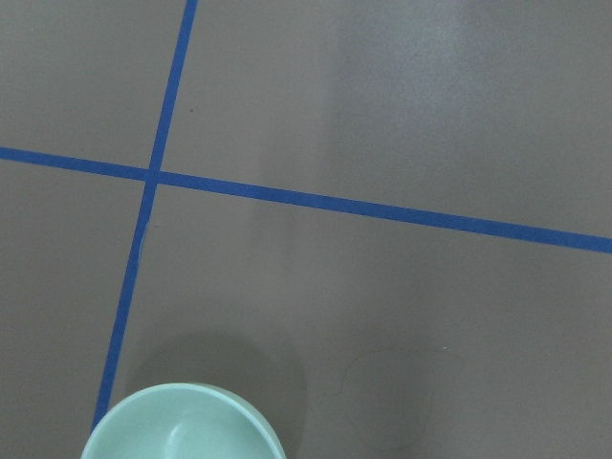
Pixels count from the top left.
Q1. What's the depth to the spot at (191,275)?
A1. Relative to the camera, the spot at (191,275) sits at a depth of 334 mm.

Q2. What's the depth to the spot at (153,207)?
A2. Relative to the camera, the spot at (153,207) sits at a depth of 345 mm.

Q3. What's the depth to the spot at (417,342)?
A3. Relative to the camera, the spot at (417,342) sits at a depth of 303 mm.

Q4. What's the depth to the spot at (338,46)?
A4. Relative to the camera, the spot at (338,46) sits at a depth of 337 mm.

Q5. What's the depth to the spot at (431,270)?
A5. Relative to the camera, the spot at (431,270) sits at a depth of 307 mm.

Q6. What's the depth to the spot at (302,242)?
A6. Relative to the camera, the spot at (302,242) sits at a depth of 323 mm.

